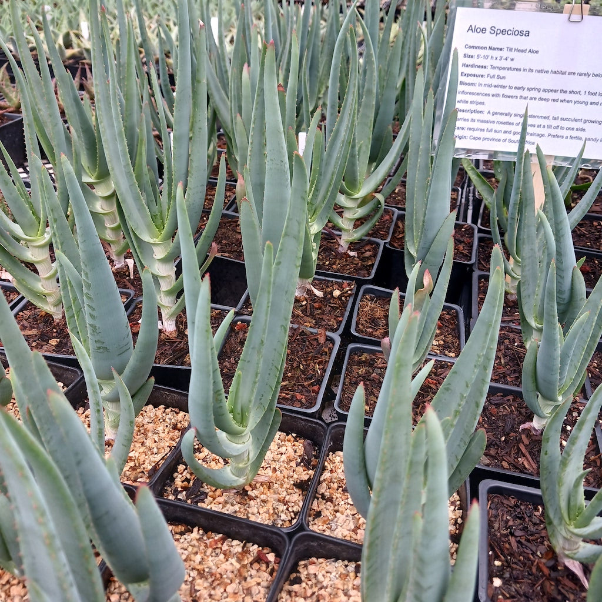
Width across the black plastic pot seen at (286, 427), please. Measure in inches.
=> Around 3.3 inches across.
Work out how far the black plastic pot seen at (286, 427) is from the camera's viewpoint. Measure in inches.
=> Maybe 22.7 inches.
